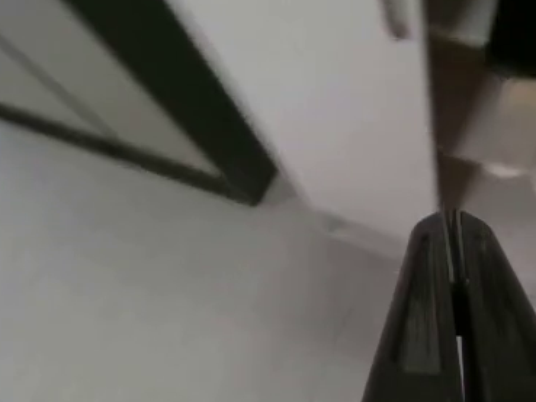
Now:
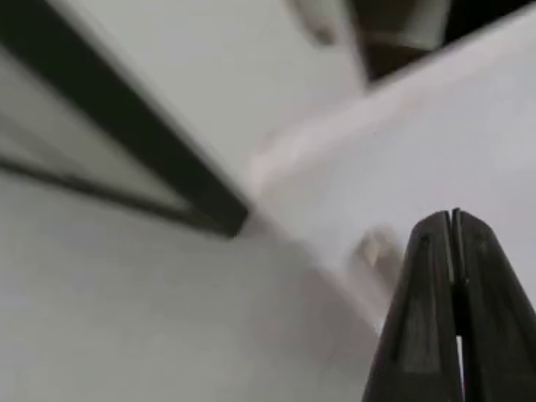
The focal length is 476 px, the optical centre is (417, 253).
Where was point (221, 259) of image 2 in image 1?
[241, 224]
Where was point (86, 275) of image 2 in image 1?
[109, 233]
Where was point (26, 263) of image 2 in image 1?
[50, 219]
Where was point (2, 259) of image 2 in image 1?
[26, 213]
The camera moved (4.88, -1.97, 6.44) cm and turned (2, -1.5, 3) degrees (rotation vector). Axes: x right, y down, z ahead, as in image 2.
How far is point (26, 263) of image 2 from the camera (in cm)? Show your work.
Match in image 1: (50, 219)
Lens distortion: small
With the camera's turn undone = (50, 219) rotated by (-2, 1.5, -3) degrees = (69, 255)
Shift in x = 69 - 26 = 43 px
Pixels from centre = 69 - 417 = -348 px
Depth = (focal length · move right - pixels from centre · move ahead) / shift = (476 · 4.88 - (-348) · 6.44) / 43 = (2322.88 - (-2241.12)) / 43 = 4564 / 43 = 106.1 cm
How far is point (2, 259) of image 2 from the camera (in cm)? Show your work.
Match in image 1: (26, 213)
Lens distortion: small
With the camera's turn undone = (26, 213) rotated by (-2, 1.5, -3) degrees = (46, 250)
Shift in x = 46 - 2 = 44 px
Pixels from centre = 46 - 417 = -371 px
Depth = (focal length · move right - pixels from centre · move ahead) / shift = (476 · 4.88 - (-371) · 6.44) / 44 = (2322.88 - (-2389.24)) / 44 = 4712.12 / 44 = 107.1 cm
